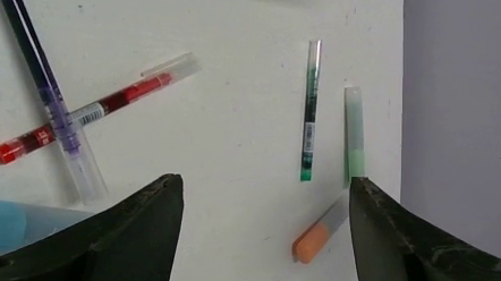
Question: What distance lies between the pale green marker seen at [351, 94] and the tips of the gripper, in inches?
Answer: 15.1 inches

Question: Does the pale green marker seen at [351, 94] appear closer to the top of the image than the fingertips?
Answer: yes

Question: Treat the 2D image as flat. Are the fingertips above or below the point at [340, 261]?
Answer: above

